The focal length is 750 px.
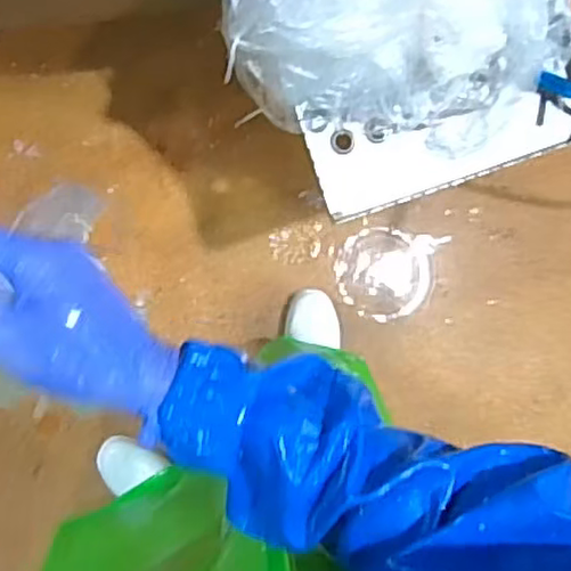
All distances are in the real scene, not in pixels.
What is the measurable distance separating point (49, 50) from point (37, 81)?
0.061m

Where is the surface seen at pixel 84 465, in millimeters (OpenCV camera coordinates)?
(-359, 317, 1363)

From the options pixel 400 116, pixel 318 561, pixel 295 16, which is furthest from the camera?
pixel 400 116

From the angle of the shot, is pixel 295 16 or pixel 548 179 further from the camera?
pixel 548 179

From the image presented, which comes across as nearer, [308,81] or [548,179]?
[308,81]

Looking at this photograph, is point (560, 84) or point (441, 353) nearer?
point (560, 84)

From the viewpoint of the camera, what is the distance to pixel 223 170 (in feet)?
4.574

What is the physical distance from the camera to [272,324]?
1.419 m

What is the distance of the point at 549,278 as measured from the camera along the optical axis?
59.21 inches

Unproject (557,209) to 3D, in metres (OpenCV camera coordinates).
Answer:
(0.549, -0.158, 1.495)

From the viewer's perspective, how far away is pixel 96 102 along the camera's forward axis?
4.447ft

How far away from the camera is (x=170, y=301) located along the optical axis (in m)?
1.384

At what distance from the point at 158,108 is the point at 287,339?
1.590 feet

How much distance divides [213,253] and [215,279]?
50 mm

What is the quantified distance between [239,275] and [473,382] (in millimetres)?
510

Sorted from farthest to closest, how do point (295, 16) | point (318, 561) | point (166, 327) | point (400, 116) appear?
point (166, 327), point (400, 116), point (295, 16), point (318, 561)

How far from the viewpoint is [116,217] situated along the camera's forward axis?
4.517ft

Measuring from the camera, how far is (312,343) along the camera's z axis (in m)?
1.373

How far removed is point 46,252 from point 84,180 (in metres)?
1.026

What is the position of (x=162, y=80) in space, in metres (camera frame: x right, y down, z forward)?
(-0.227, -0.380, 1.348)

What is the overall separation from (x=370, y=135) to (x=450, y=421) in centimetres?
71.7

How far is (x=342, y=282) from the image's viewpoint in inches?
56.56

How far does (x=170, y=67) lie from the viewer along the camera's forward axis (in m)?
1.346
